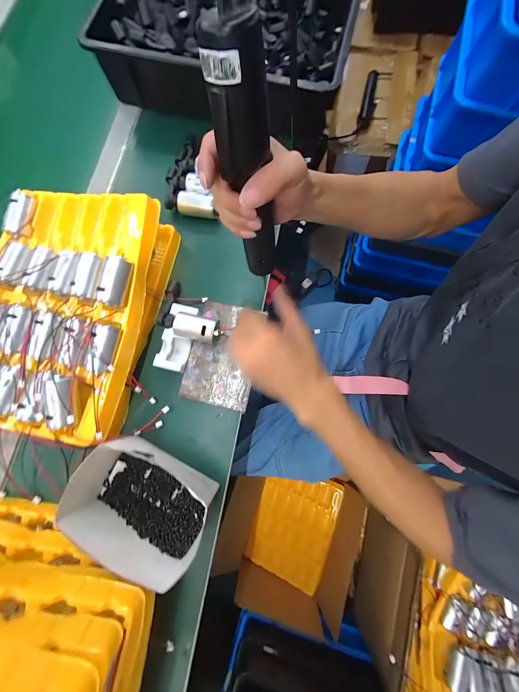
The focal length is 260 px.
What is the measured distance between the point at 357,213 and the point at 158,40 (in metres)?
0.45

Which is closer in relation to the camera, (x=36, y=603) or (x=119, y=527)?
(x=36, y=603)

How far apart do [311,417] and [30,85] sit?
1029mm

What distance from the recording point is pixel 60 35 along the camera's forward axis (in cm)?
63.5

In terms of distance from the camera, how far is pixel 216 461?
36.5 cm

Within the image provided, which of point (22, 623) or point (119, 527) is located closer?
point (22, 623)

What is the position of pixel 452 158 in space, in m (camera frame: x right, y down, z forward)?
(0.361, -0.350, 0.490)

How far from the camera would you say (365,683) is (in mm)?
582

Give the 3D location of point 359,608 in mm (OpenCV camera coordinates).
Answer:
(285, 748, 748)

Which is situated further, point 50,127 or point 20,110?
point 50,127

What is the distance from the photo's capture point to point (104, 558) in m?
0.27

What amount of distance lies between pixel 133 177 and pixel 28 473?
0.52 m

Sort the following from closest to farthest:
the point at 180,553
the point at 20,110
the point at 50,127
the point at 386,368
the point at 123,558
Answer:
the point at 123,558 < the point at 180,553 < the point at 386,368 < the point at 20,110 < the point at 50,127

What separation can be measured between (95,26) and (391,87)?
0.84 m

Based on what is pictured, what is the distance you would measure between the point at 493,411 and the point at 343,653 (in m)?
0.82

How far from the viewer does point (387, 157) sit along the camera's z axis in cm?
79.3

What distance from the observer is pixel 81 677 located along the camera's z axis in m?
0.18

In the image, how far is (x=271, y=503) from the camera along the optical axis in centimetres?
90.4

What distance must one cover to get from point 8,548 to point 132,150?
1.994 ft

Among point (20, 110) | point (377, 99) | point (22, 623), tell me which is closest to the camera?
point (22, 623)

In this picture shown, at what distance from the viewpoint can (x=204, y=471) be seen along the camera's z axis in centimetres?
36.2

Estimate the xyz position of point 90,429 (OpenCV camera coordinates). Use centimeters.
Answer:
(-20.7, 10.2, 32.1)

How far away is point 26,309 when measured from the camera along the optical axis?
1.132 ft
